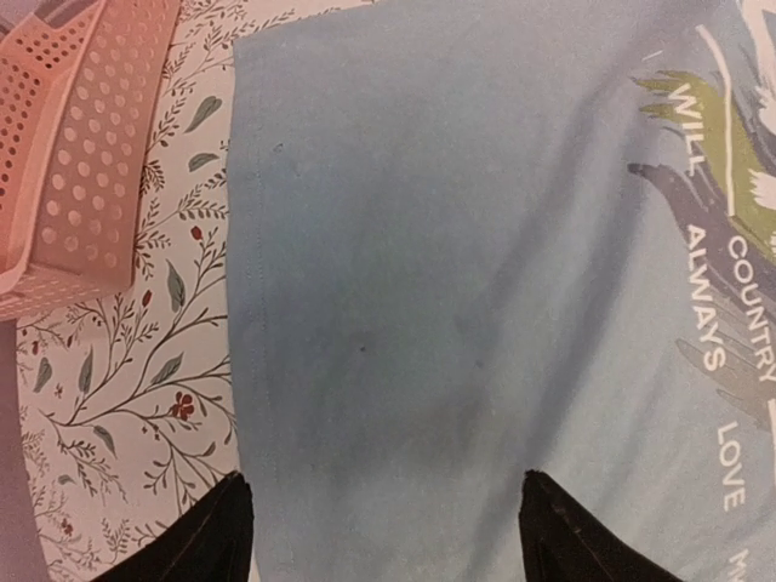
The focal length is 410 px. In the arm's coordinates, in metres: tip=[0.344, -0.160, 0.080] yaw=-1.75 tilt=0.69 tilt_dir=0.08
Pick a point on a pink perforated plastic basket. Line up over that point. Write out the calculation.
Pink perforated plastic basket: pixel (73, 159)
Spot straight below the gripper: (423, 446)
Gap right in the image ≈ -0.176 m
Gap up in the image ≈ 0.135 m
Image right, in the arm's axes = (cos(yaw), sin(yaw)) = (cos(-1.75), sin(-1.75)) = (-0.178, -0.984)
Image up, in the arm's axes = (-sin(yaw), cos(yaw)) = (0.984, -0.178)
Move = gap right × image right + gap up × image up = -0.176 × (-0.178, -0.984) + 0.135 × (0.984, -0.178) = (0.164, 0.149) m
Goal = tip + move = (0.344, -0.160) + (0.164, 0.149) = (0.508, -0.011) m
Length of the move = √(0.164² + 0.149²) = 0.222 m
Already lined up (within 0.02 m)? 0.222 ≥ 0.02, so no
